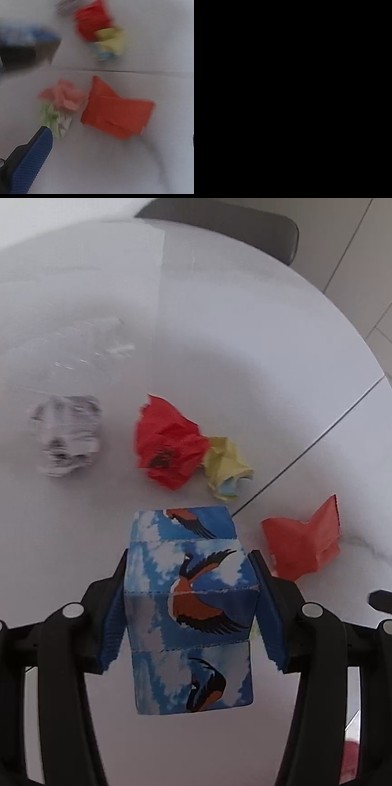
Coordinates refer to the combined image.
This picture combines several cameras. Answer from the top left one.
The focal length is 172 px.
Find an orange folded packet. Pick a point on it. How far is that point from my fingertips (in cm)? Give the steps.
Where the fingertips would meet: pixel (124, 127), depth ≈ 12.9 cm
Orange folded packet: pixel (120, 113), depth ≈ 16.4 cm
Forward = object depth − fingertip depth = 16.4 − 12.9 = 3.5 cm
Right of the fingertips ≈ -0.3 cm
Down from the fingertips ≈ -0.4 cm
Straight-line distance = √(forward² + right² + down²) = √(3.5² + (-0.3)² + (-0.4)²) = 3.5 cm
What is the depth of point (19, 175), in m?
0.062
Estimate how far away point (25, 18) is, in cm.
26.5
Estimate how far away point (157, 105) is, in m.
0.189
